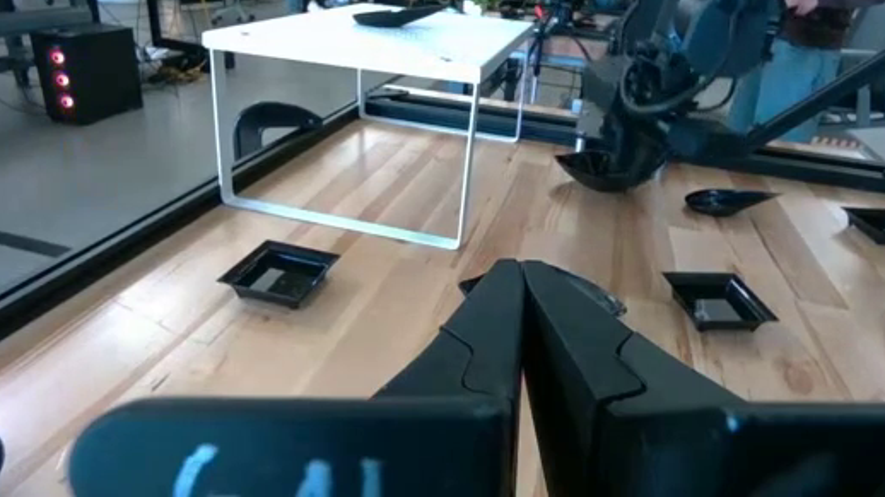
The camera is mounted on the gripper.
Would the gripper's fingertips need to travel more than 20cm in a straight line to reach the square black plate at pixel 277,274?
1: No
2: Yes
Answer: 2
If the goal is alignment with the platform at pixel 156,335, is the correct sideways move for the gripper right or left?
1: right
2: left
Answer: 2
